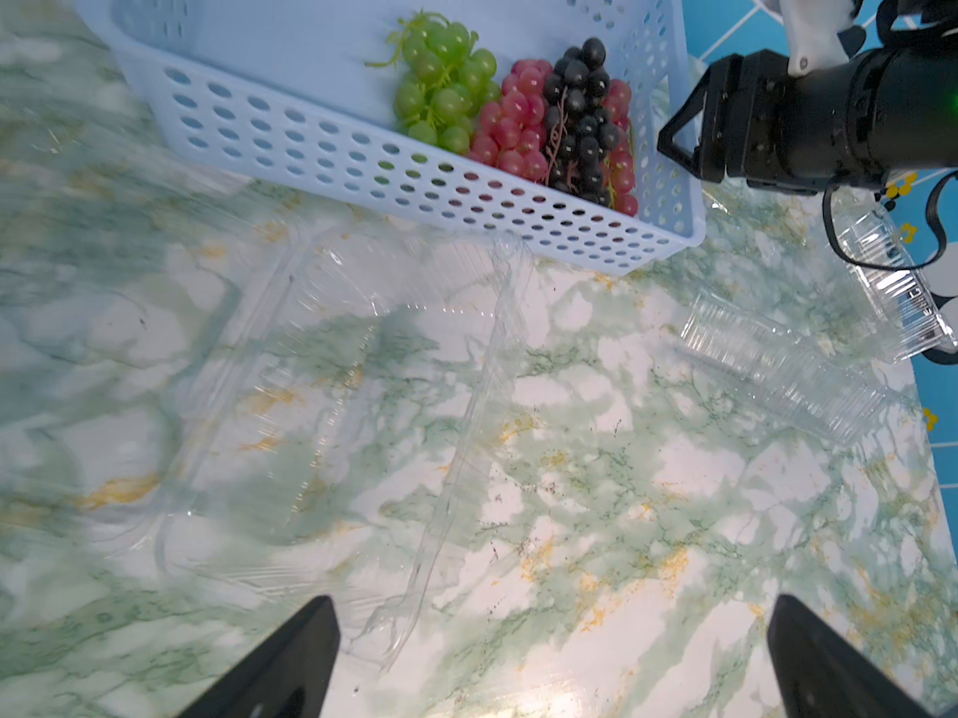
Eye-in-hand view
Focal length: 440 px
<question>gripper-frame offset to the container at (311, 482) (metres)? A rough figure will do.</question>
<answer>left by 0.13 metres, then down by 0.07 metres, then forward by 0.13 metres</answer>
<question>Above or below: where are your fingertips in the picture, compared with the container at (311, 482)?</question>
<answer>below</answer>
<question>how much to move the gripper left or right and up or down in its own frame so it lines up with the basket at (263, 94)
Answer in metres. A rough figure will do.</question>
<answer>left by 0.13 metres, then up by 0.10 metres</answer>
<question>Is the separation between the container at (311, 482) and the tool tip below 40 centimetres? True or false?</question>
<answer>true</answer>
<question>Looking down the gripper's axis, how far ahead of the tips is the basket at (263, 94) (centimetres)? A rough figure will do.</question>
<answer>17 centimetres</answer>
